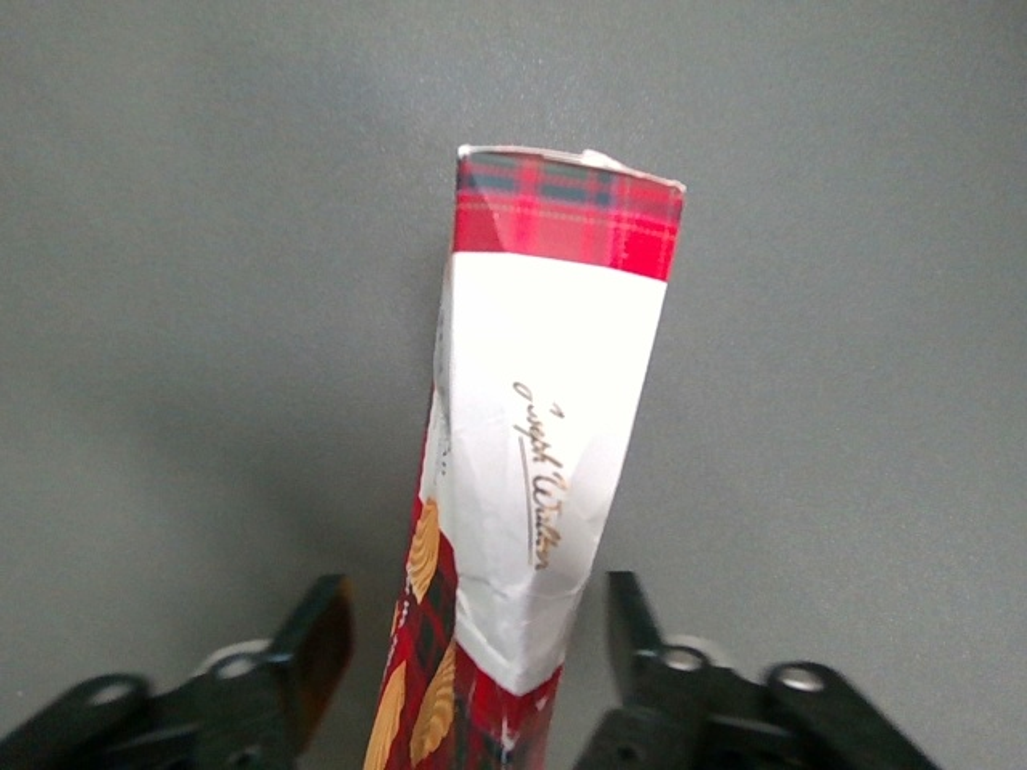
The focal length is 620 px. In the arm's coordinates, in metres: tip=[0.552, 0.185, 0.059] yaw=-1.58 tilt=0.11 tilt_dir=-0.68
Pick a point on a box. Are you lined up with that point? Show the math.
Box: at (546, 401)
Spot straight below the gripper: (471, 592)
Gap right in the image ≈ 0.013 m
Gap up in the image ≈ 0.055 m
Image right, in the arm's axes = (cos(yaw), sin(yaw)) = (cos(-1.58), sin(-1.58)) = (-0.009, -1.000)
Image up, in the arm's axes = (-sin(yaw), cos(yaw)) = (1.000, -0.009)
Move = gap right × image right + gap up × image up = 0.013 × (-0.009, -1.000) + 0.055 × (1.000, -0.009) = (0.055, -0.013) m
Target = tip + move = (0.552, 0.185) + (0.055, -0.013) = (0.607, 0.172) m
Distance to move = √(0.055² + (-0.013)²) = 0.057 m
Lined up (within 0.02 m)? 0.057 ≥ 0.02, so no
